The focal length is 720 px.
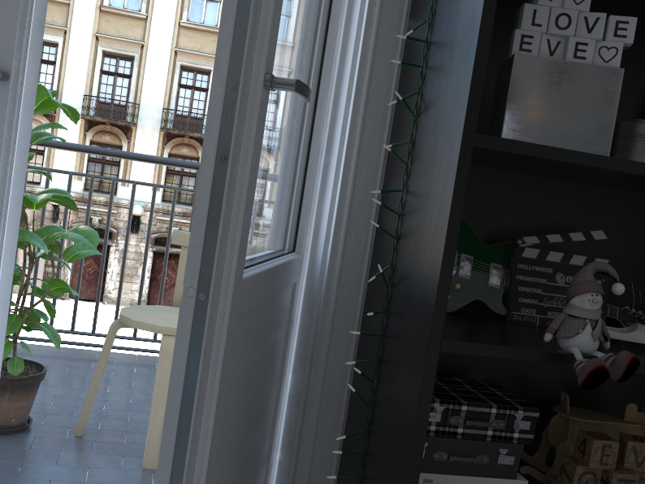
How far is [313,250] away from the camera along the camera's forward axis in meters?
1.49

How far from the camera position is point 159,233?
912 inches

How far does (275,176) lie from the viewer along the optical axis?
3.80 ft

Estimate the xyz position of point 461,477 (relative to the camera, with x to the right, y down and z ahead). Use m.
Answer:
(0.23, 0.39, 1.20)

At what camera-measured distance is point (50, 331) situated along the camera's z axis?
2.35 meters

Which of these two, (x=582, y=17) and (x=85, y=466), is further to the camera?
(x=85, y=466)

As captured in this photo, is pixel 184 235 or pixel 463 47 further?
pixel 184 235

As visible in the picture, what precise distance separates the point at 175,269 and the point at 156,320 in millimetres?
21591

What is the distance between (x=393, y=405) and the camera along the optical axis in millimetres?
1156

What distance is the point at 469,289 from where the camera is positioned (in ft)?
4.39

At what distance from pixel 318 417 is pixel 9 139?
31.9 inches

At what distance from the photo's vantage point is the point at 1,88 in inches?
53.9

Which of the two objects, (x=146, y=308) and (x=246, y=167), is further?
(x=146, y=308)

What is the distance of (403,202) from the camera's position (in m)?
1.24

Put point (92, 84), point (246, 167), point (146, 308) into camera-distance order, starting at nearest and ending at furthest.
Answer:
point (246, 167) → point (146, 308) → point (92, 84)

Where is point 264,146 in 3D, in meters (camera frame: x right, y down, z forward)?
(-0.08, -0.14, 1.04)

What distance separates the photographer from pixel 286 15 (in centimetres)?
105

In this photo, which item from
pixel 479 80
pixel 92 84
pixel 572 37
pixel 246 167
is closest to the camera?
pixel 246 167

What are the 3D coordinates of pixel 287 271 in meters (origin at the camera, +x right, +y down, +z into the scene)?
(-0.07, 0.05, 1.33)

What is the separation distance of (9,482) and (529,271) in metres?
1.54

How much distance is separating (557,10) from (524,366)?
700 mm

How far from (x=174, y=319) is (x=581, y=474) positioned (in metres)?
1.54

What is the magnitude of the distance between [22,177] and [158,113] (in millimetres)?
22266
